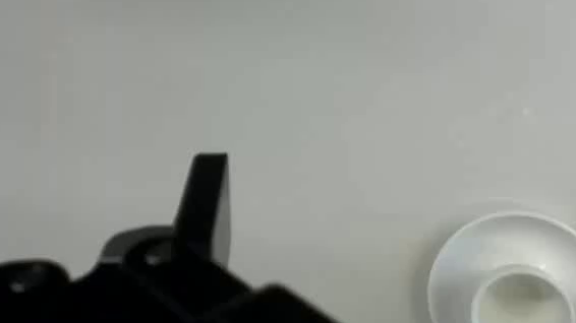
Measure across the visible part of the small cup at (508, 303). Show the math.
Real size ≈ 6.8 cm
Endpoints: (471, 303), (571, 303)
Size in the image = 571 − 471 = 100 px
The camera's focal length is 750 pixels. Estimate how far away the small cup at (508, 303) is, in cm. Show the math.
Depth = focal length × real size / size in the image = 750 × 6.8 / 100 = 51.0 cm
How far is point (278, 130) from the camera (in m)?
0.55
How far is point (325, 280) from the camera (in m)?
0.55
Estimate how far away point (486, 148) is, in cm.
51.5
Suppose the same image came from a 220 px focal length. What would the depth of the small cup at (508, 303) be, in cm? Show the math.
Depth = focal length × real size / size in the image = 220 × 6.8 / 100 = 15.0 cm
